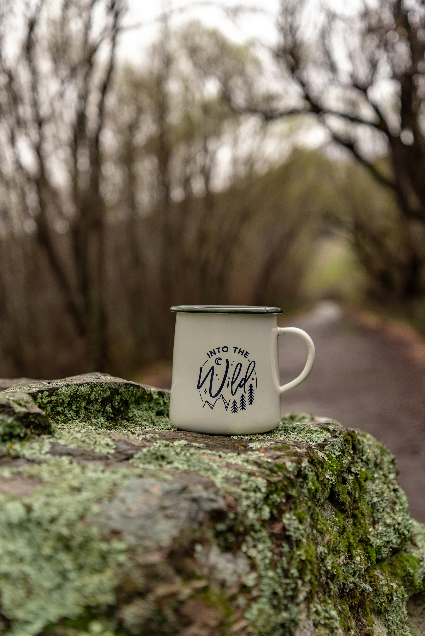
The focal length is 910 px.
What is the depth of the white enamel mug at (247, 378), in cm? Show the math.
Edges: (172, 363), (313, 363)
True size: about 10.4 cm
Apparent size = 313 - 172 = 141 px
Depth = focal length * true size / apparent size = 910 * 10.4 / 141 = 67.1 cm
